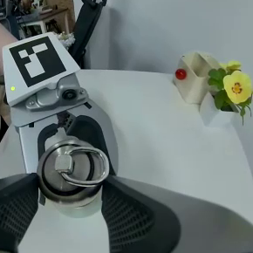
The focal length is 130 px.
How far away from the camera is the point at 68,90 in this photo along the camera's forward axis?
0.426 ft

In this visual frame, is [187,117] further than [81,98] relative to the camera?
Yes

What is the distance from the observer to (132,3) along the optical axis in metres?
0.656

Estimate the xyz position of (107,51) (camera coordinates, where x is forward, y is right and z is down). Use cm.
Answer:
(108.7, -13.2, -66.8)

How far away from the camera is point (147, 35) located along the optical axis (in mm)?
709

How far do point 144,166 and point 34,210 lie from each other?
212 millimetres

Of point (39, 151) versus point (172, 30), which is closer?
point (39, 151)

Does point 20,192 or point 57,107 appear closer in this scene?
point 20,192

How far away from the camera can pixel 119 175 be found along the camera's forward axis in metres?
0.244

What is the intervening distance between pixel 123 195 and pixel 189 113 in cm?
34.0

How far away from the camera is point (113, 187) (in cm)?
8.5

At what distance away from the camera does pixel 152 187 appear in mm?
79

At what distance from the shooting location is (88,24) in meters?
0.529

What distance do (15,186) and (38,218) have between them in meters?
0.183

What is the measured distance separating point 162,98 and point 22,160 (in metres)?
0.380

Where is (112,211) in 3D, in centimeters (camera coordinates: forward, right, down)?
(8.6, -0.6, 5.8)

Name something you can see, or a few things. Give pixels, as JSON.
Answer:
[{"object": "potted yellow flower", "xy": [236, 88]}]

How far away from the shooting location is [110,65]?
3.917ft
